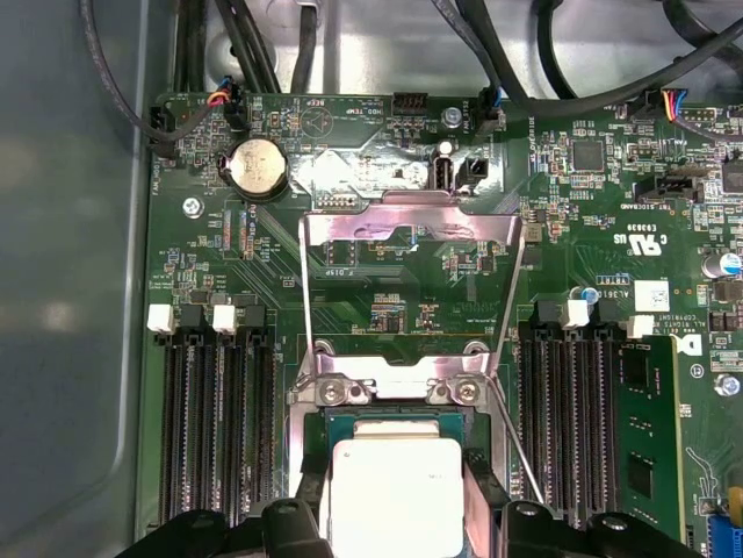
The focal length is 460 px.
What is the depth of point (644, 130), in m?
0.175
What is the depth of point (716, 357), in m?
0.168
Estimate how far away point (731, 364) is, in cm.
16.8
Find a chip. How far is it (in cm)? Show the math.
Position in the image: (586, 151)
Endpoints: (572, 155), (603, 155)
Span in pixels = 603 - 572 = 31 px
Actual span ≈ 1.2 cm
Distance = focal length × actual span / span in pixels = 460 × 1.2 / 31 = 17.8 cm
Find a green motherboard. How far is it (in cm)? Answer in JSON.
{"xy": [628, 419], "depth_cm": 15.3}
